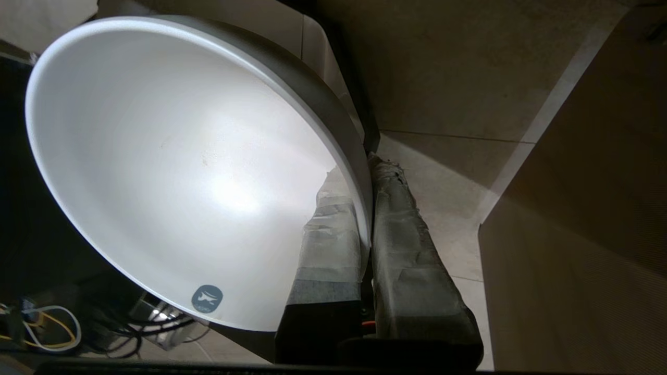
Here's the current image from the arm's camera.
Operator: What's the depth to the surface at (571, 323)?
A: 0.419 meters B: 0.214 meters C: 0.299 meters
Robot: C
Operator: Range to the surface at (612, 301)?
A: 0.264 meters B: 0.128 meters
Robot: A
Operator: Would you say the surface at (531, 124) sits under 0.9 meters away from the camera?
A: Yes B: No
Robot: A
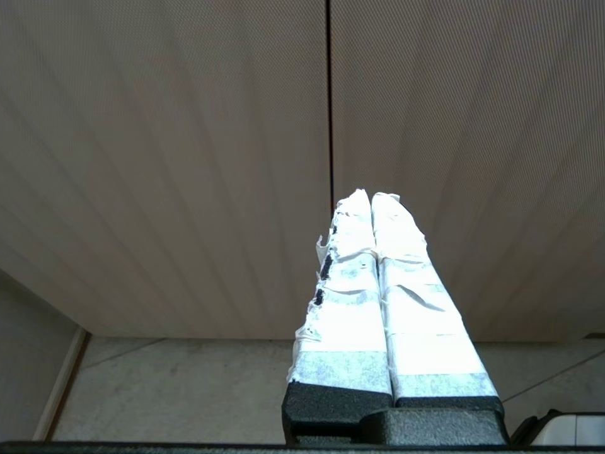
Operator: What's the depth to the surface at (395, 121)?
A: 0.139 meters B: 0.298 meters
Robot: B
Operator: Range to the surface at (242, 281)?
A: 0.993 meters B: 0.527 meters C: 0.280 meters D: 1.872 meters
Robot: B
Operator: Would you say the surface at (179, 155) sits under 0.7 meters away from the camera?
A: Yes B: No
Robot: A
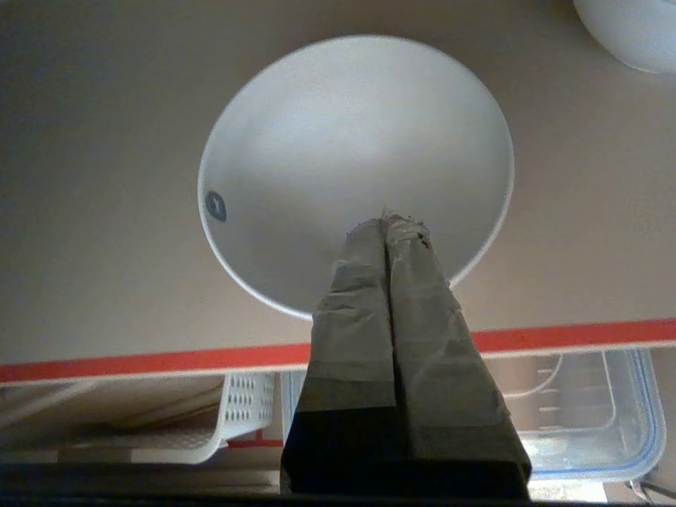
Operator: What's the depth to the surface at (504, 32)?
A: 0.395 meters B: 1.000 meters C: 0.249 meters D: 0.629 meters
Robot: C
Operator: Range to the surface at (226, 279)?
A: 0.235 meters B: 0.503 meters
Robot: A
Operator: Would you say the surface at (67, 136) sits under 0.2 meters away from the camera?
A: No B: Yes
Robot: A
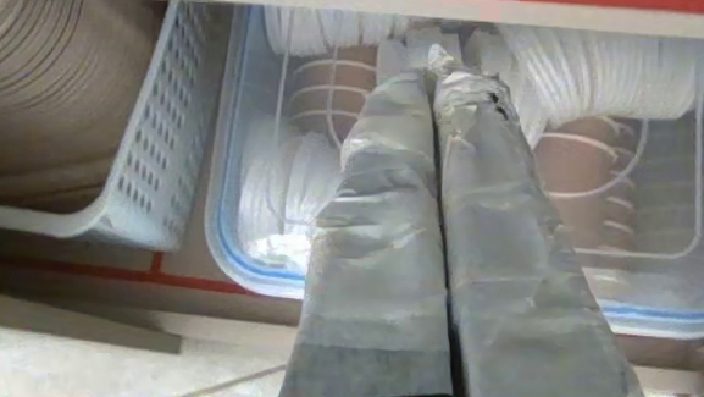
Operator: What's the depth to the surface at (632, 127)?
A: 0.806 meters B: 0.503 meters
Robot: B
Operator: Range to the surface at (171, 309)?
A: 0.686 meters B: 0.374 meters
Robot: A
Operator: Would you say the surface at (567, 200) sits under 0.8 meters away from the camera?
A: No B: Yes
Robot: B
